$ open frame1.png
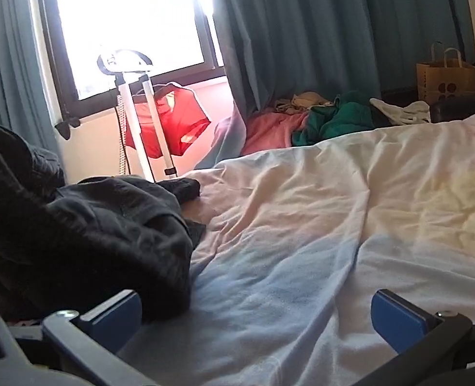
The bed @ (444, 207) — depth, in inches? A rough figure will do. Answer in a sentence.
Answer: The camera is 17 inches from the bed @ (444, 207).
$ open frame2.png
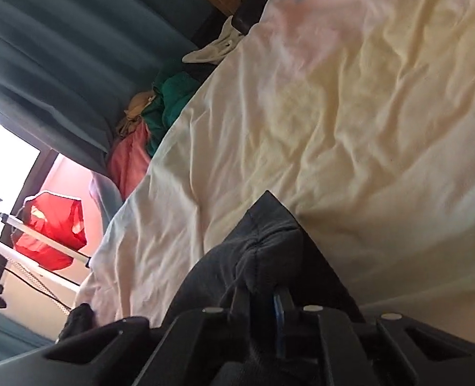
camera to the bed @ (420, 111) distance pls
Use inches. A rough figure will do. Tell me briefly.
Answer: Roughly 10 inches.
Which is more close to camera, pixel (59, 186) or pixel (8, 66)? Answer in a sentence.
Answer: The closer one is pixel (8, 66).
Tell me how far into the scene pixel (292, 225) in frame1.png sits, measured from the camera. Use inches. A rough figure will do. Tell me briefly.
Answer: Approximately 18 inches.
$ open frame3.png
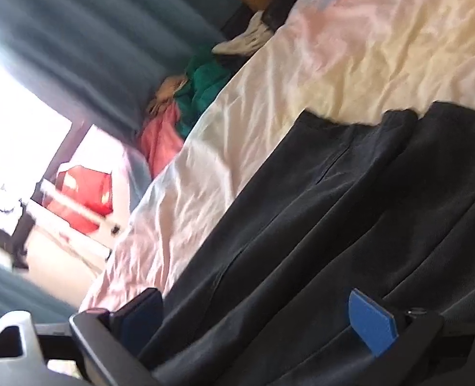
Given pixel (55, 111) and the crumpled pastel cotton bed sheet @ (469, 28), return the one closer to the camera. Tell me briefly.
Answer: The crumpled pastel cotton bed sheet @ (469, 28), it seems.
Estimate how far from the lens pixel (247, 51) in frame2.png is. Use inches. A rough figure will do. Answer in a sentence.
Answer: I'd estimate 24 inches.
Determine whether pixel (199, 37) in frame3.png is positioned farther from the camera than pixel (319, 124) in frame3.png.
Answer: yes
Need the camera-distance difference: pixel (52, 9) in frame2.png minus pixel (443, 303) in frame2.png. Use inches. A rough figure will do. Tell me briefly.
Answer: by 46 inches
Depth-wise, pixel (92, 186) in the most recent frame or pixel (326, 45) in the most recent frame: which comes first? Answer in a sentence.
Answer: Pretty sure it's pixel (326, 45) in the most recent frame.
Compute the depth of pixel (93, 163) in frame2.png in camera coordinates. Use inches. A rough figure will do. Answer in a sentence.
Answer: That's 53 inches.
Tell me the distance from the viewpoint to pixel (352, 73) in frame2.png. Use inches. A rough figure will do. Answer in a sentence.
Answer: I'd estimate 14 inches.
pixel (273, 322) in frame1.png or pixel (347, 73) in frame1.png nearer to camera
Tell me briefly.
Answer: Pixel (273, 322) in frame1.png, by the look of it.
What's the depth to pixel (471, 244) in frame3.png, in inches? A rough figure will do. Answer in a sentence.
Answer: The depth is 8 inches.
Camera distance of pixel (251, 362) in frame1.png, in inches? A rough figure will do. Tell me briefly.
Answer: Looks like 10 inches.
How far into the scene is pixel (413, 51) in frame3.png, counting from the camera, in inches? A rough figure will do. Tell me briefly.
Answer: About 16 inches from the camera.
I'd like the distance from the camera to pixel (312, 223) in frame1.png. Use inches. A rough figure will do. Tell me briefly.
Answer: 18 inches from the camera.
